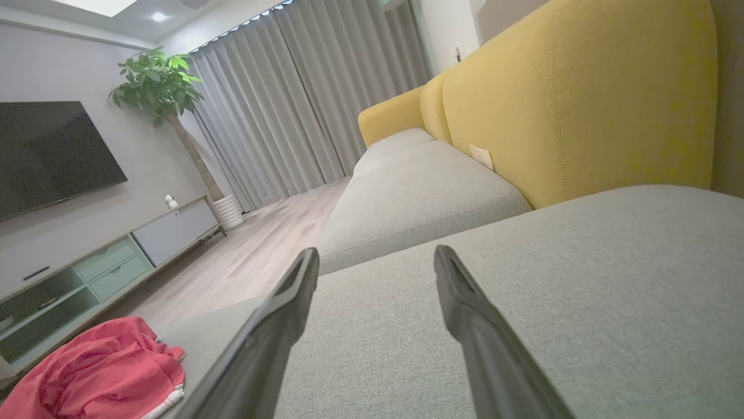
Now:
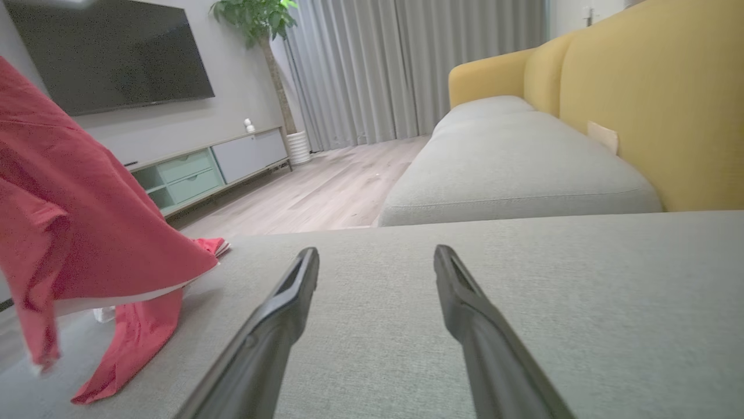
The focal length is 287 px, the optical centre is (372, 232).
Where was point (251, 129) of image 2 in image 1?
[174, 204]
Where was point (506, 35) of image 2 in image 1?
[399, 79]
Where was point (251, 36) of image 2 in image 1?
[157, 114]
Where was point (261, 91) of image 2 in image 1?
[178, 164]
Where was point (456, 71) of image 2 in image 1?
[363, 115]
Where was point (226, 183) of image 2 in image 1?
[155, 265]
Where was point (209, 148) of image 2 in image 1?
[130, 234]
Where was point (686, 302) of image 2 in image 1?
[513, 291]
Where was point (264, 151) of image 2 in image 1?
[192, 223]
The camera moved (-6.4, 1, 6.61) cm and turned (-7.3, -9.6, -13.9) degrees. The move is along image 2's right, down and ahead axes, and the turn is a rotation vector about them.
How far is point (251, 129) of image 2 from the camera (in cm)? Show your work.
Same point in image 1: (174, 204)
Lens distortion: small
Corrected for the turn = (174, 204) rotated by (7.3, 9.6, 13.9) degrees = (249, 132)
Shift in y = 132 - 129 = 3 px, too small to triangulate
Depth: about 307.7 cm
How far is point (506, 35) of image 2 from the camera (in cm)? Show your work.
Same point in image 1: (399, 79)
Lens distortion: small
Corrected for the turn = (399, 79) rotated by (7.3, 9.6, 13.9) degrees = (499, 39)
Shift in x = 499 - 506 = -7 px, too small to triangulate
Depth: about 294.7 cm
